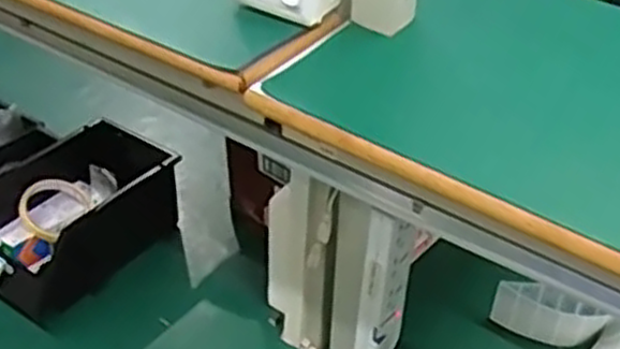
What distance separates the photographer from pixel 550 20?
657mm

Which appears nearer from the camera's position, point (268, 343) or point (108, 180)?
point (268, 343)

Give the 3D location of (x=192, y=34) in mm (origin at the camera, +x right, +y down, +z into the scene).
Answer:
(-229, -273, 1572)

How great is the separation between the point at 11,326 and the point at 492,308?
595mm

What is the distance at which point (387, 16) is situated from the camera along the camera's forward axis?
0.648 m

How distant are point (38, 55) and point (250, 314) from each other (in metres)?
0.719

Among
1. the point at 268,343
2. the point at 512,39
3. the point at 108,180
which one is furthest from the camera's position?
the point at 108,180

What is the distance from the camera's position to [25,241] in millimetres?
1051

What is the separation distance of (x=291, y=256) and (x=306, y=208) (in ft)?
0.271

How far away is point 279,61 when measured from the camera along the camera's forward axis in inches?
24.32

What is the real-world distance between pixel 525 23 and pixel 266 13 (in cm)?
21.8

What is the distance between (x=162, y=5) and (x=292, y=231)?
77.7 centimetres

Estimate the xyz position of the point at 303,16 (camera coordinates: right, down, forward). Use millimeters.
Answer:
(-5, -127, 642)

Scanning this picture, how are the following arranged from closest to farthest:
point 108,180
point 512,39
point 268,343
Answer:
point 512,39, point 268,343, point 108,180

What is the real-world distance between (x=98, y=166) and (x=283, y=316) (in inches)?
14.83

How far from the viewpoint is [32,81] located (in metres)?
1.536

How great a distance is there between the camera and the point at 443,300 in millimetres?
1053

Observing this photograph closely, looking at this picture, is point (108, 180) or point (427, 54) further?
point (108, 180)

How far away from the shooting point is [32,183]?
1098 mm

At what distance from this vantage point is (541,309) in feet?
3.198

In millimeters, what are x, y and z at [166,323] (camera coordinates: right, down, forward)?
(-177, 185, 1002)

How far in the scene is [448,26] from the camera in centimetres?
66.9
